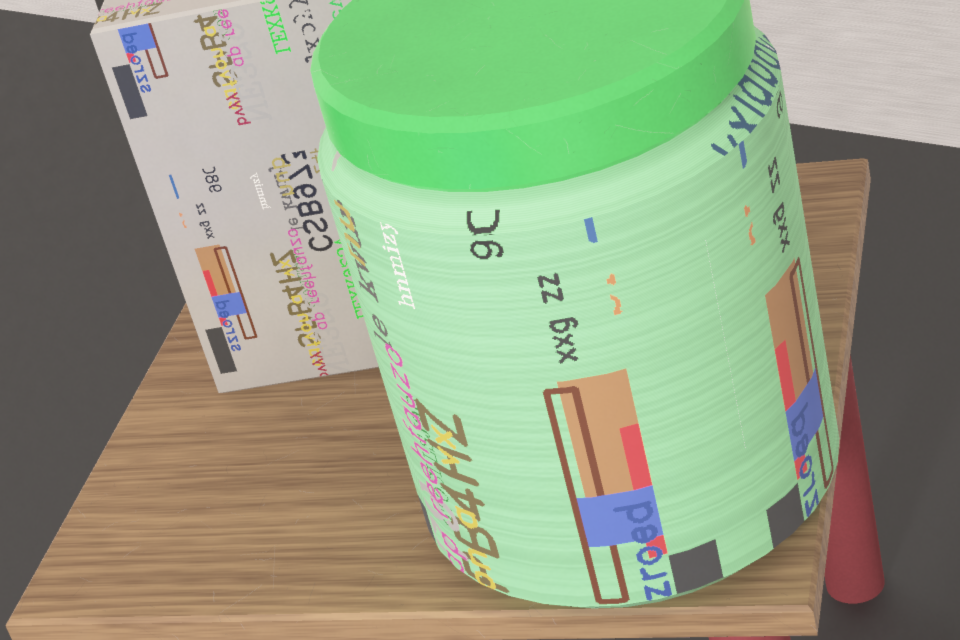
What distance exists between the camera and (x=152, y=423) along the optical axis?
1.629 feet

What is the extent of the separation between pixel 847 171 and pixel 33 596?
0.223 meters

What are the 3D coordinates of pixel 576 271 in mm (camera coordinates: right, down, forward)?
(16, -8, 357)

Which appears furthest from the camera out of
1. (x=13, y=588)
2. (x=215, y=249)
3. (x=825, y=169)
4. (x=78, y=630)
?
(x=13, y=588)

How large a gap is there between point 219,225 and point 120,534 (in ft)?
0.239

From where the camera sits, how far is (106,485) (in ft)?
1.574

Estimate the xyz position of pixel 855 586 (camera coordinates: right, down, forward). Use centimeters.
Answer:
(10.4, 7.4, 57.7)

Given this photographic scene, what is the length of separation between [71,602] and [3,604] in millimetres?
230

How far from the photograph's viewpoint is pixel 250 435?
0.483 metres

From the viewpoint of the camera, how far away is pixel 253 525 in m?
0.455

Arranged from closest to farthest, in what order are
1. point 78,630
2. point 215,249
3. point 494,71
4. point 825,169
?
point 494,71
point 78,630
point 215,249
point 825,169

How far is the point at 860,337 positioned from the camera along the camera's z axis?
68.2cm

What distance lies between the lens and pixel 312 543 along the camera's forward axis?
445mm

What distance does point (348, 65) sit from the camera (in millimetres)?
374

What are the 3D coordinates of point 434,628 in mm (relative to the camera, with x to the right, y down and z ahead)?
(-9, 62, 420)

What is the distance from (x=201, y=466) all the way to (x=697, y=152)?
169 mm

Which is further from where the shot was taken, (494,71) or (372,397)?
(372,397)

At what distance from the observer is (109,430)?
2.411 feet

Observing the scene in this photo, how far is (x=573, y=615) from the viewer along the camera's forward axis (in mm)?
409

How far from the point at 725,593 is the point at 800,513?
0.070 feet

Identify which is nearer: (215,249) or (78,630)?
(78,630)

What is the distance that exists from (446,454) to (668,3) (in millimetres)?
94
